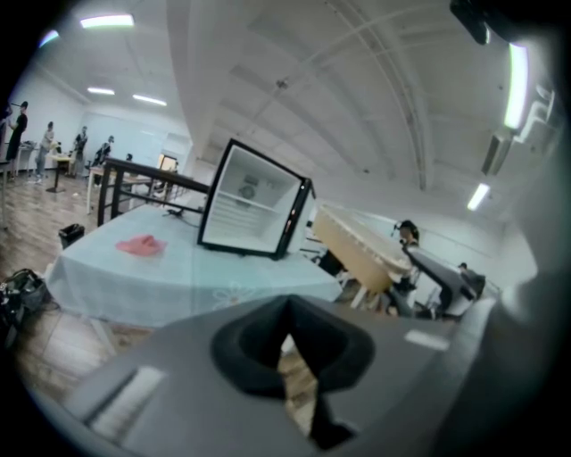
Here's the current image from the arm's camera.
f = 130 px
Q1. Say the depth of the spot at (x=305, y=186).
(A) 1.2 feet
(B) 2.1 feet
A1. B

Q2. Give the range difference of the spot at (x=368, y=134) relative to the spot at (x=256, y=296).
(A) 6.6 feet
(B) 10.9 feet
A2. A

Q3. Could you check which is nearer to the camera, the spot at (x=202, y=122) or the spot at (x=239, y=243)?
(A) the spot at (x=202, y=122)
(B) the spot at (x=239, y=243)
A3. B

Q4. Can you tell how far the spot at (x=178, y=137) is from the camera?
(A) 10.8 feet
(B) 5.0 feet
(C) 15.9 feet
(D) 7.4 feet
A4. A

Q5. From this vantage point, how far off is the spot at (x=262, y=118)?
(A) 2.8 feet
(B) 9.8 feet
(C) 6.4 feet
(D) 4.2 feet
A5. B

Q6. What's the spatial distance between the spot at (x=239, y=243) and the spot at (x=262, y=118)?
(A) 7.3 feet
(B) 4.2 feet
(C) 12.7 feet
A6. C

